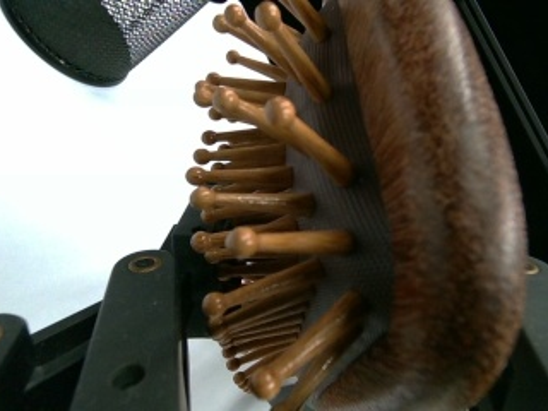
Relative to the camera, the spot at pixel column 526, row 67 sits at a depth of 93 cm.
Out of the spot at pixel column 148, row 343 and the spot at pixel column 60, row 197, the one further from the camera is the spot at pixel column 60, row 197.
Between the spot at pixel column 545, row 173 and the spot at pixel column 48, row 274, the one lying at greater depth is the spot at pixel column 545, row 173.
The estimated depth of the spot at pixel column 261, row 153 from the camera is 9 cm.
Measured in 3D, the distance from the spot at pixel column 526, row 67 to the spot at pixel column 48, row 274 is 114 cm.
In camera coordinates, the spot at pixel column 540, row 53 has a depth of 91 cm.
